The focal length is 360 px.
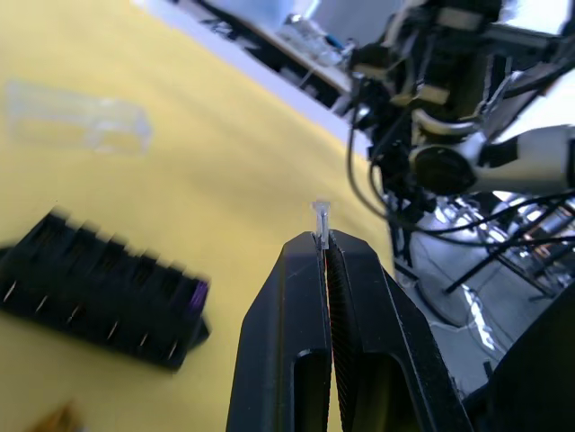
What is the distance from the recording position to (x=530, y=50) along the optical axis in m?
0.207

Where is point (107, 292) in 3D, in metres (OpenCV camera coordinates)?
(-0.080, 0.034, 0.155)

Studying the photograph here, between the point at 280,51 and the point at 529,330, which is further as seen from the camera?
the point at 280,51

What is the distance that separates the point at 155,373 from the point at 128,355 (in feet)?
0.046

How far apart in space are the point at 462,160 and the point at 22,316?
0.357 metres

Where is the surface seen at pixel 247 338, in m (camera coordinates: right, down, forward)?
(-0.007, 0.022, 0.063)

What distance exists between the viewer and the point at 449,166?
352mm

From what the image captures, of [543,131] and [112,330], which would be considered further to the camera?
[543,131]

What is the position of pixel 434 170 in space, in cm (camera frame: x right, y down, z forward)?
(15.0, -4.6, 36.1)

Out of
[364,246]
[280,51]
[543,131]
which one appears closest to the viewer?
[364,246]

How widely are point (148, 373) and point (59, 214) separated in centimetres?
8.7

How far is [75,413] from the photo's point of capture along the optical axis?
0.422 ft

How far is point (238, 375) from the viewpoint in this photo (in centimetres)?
5.9

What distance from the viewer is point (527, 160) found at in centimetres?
35.1

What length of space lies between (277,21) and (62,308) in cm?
106.1

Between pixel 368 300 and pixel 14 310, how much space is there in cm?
15.2

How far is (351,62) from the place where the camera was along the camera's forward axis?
0.931 feet

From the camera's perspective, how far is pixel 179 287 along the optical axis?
17.0cm

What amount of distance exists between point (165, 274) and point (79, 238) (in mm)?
43

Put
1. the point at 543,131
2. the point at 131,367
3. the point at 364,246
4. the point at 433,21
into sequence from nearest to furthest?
the point at 364,246
the point at 131,367
the point at 433,21
the point at 543,131

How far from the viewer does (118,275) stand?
0.529 feet

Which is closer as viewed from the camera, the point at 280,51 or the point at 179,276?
the point at 179,276

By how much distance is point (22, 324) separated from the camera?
141 millimetres
